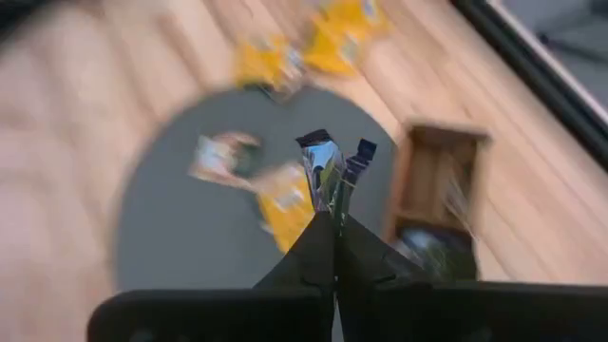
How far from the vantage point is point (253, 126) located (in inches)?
15.02

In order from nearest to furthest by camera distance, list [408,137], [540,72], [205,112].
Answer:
1. [408,137]
2. [540,72]
3. [205,112]

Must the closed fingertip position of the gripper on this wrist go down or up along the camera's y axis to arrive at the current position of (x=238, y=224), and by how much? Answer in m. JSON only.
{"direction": "down", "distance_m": 0.042}

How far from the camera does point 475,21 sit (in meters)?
0.345

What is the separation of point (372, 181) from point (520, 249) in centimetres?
15.5

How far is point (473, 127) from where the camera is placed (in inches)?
12.96

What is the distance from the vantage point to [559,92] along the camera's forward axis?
11.96 inches

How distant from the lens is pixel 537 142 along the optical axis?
31.4 centimetres

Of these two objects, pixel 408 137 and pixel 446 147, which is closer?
pixel 408 137

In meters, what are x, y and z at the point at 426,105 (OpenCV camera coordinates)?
(0.140, -0.075, 0.344)

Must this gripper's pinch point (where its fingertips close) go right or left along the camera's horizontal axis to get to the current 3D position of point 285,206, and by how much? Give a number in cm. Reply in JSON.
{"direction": "left", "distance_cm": 2.8}

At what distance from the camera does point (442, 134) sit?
28.5 cm

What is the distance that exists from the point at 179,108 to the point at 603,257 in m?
0.490

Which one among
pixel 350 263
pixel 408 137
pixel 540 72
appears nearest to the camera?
pixel 350 263

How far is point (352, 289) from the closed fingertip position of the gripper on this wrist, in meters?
0.036

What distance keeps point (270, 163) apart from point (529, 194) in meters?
0.275

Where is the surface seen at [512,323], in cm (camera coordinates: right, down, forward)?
(2.5, 1.8, 3.6)

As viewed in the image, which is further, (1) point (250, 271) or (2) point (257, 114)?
(2) point (257, 114)

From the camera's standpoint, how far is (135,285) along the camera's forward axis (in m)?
0.371

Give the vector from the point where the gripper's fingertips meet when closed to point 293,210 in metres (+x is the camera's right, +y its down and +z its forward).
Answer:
(-0.020, 0.023, 0.230)

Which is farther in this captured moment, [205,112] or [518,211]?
[205,112]

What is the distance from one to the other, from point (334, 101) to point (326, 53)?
6.0 centimetres

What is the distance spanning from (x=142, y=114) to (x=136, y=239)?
0.169 meters

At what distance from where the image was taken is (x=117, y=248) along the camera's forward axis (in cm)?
38.7

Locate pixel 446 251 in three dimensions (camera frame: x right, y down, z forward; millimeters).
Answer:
(122, 66, 257)

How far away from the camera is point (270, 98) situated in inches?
15.13

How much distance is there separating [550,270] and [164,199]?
42.3 cm
